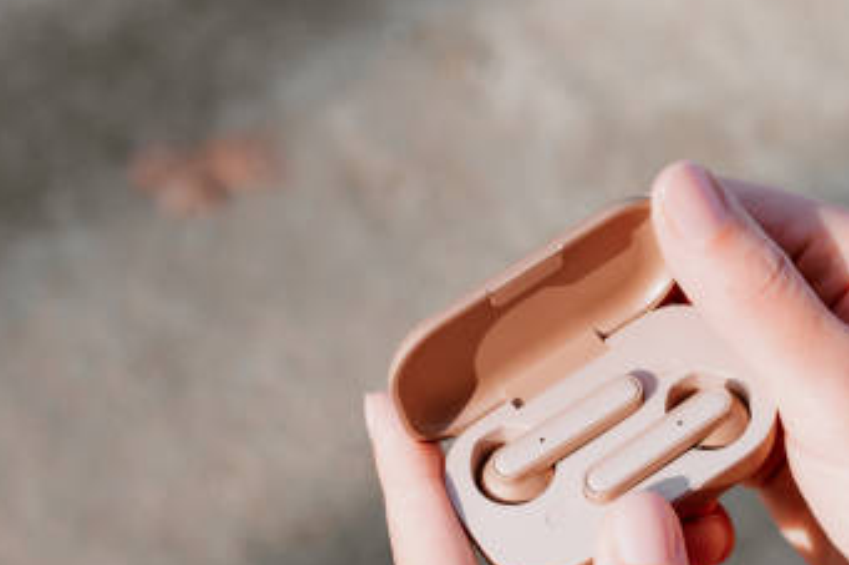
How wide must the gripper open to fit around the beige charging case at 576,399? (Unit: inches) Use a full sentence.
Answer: The true width of the beige charging case at 576,399 is 2.3 inches.
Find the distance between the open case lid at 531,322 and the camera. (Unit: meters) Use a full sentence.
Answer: The open case lid at 531,322 sits 0.400 meters from the camera.
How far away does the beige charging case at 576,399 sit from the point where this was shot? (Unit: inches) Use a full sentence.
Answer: The distance from the camera to the beige charging case at 576,399 is 15.8 inches.
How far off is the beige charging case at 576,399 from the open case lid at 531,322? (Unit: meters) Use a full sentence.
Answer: The distance of the open case lid at 531,322 from the beige charging case at 576,399 is about 0.018 meters.
